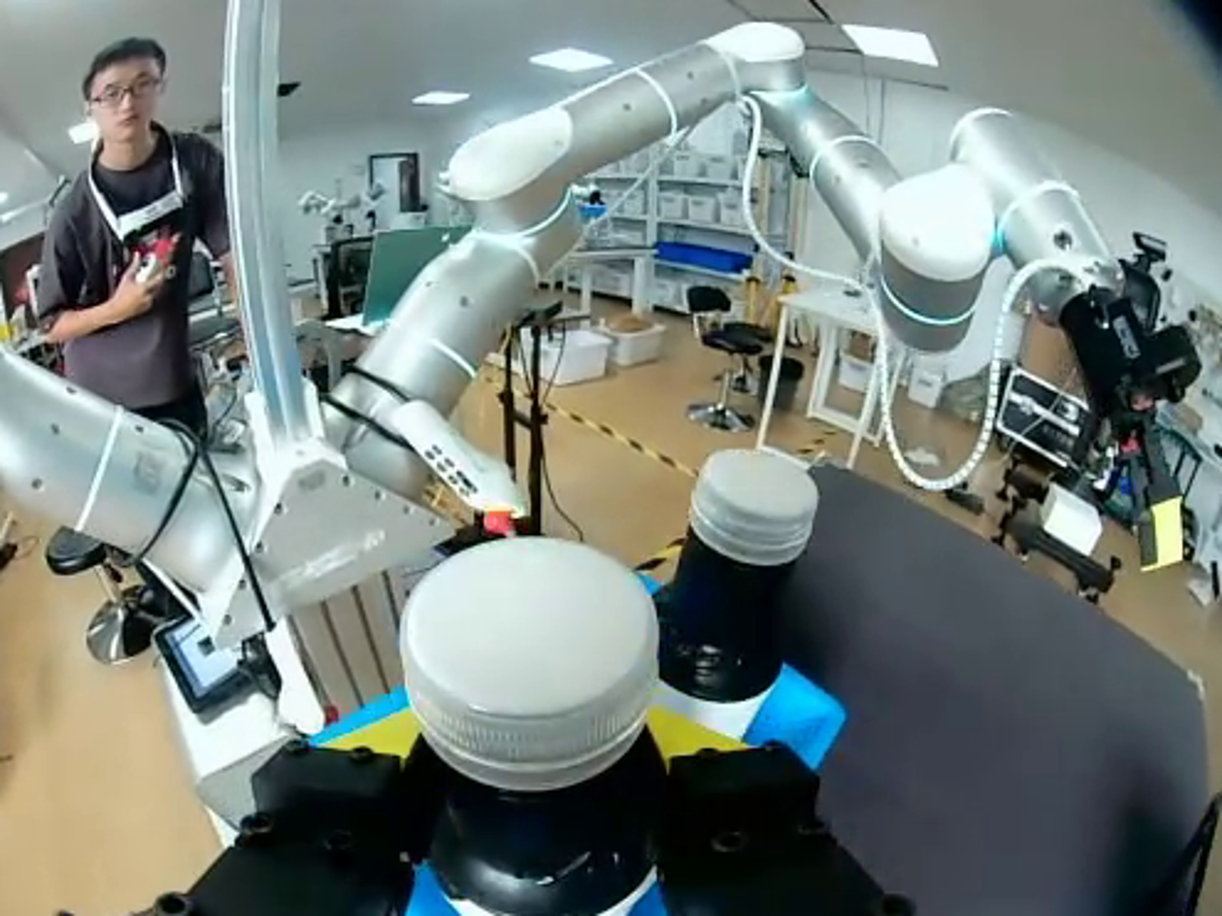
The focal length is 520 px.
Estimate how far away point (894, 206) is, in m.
0.29
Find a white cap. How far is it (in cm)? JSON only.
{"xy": [529, 635], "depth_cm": 7.7}
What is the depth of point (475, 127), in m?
4.48
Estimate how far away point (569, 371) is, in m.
2.80
